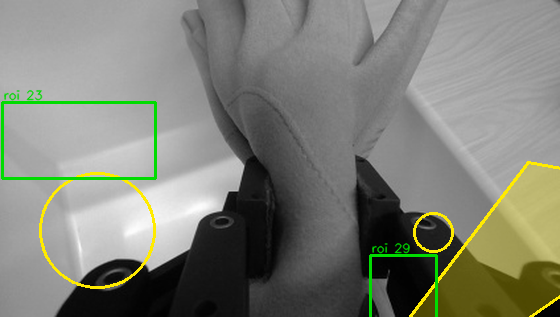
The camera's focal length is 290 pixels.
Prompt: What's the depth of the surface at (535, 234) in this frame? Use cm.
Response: About 27.9 cm.

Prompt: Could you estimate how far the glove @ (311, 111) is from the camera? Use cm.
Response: About 8.8 cm from the camera.

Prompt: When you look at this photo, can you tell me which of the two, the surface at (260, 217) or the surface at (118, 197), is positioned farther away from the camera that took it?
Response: The surface at (118, 197) is more distant.

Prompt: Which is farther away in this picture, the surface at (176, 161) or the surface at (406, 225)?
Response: I think the surface at (176, 161).

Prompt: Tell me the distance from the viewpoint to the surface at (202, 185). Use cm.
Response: I'd say 25.6 cm.

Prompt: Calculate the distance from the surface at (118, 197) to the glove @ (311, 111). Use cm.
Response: ~21.8 cm

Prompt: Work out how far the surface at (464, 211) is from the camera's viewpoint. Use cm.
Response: Close to 28.0 cm.

